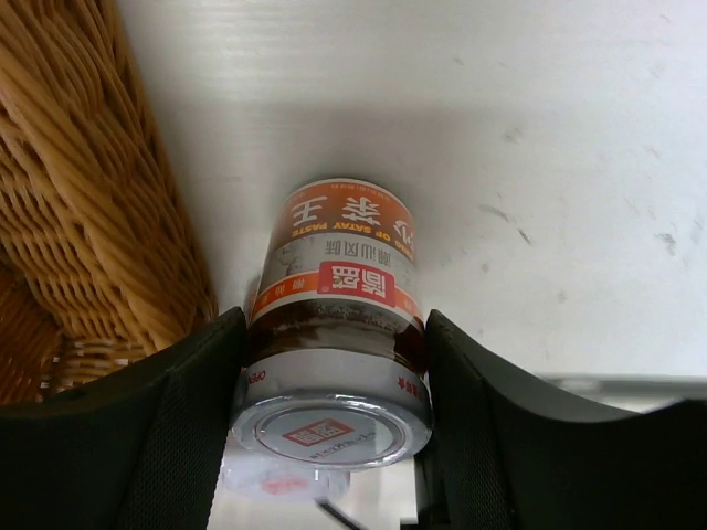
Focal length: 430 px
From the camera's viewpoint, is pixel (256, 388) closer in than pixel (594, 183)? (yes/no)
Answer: yes
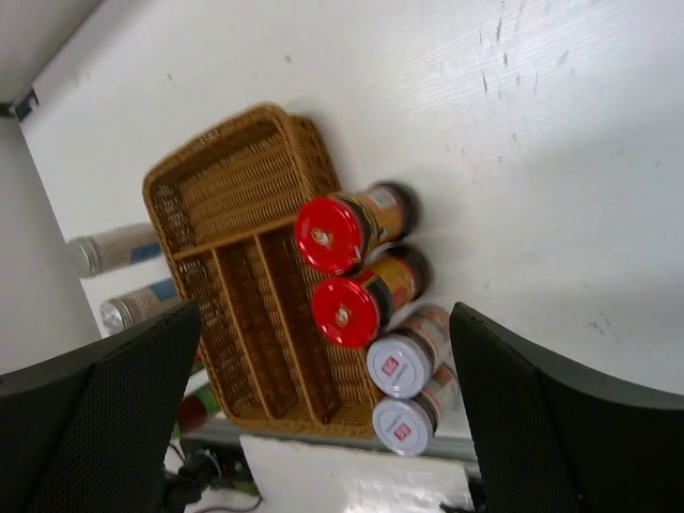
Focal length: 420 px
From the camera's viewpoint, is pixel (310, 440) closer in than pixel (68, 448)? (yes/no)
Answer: no
